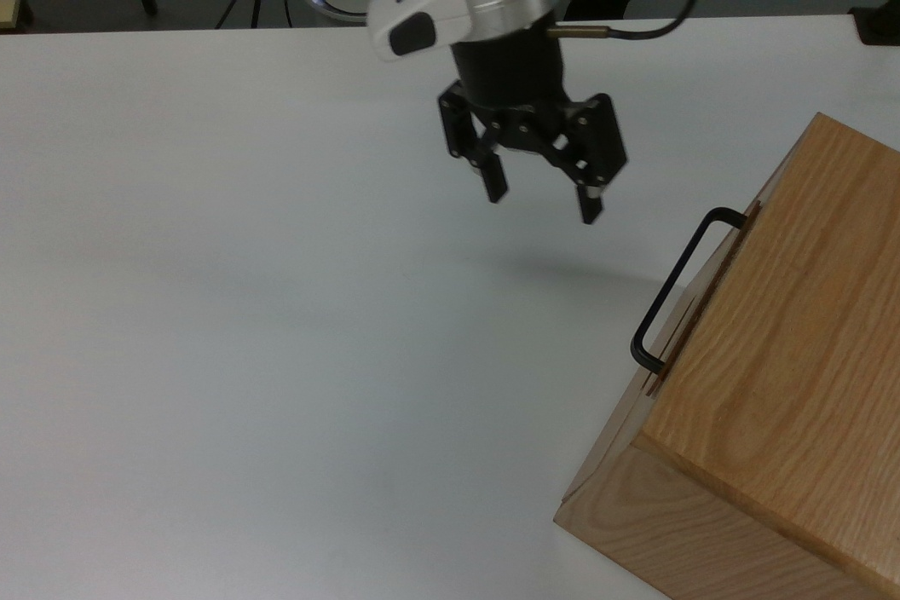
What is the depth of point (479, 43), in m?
0.523
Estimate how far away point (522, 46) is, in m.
0.501
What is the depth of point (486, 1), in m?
0.473
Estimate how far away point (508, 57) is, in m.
0.505
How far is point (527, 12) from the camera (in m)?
0.481
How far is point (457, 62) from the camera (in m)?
0.533
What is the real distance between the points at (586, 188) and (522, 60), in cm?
11.7
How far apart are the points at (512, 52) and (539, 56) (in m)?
0.020
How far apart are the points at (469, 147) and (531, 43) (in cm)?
13.8
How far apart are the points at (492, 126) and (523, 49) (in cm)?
8.1
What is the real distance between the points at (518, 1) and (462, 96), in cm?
12.5
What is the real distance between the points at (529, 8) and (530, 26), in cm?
3.9
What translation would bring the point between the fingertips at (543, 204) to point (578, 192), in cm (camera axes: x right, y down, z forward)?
1.8, -0.2, -5.3
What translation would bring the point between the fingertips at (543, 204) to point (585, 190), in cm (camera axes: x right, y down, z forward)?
2.4, -0.3, -5.3
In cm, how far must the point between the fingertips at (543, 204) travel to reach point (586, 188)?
6.0
